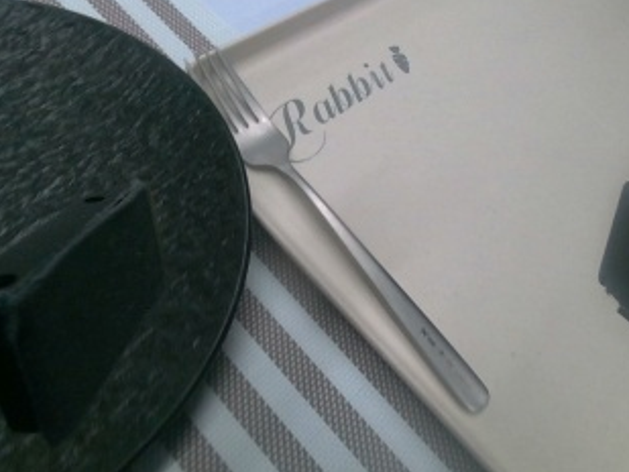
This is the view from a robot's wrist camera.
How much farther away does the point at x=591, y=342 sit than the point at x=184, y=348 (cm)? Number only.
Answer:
3.4
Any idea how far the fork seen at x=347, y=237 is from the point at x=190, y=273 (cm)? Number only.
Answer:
6.6
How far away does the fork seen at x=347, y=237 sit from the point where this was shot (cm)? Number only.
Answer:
19.0
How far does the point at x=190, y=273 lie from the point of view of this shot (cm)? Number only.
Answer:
16.1
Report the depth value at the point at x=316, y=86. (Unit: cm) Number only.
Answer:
22.7
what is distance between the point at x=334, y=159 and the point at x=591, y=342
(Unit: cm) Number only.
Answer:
14.1
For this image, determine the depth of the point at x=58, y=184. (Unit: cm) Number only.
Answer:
17.8
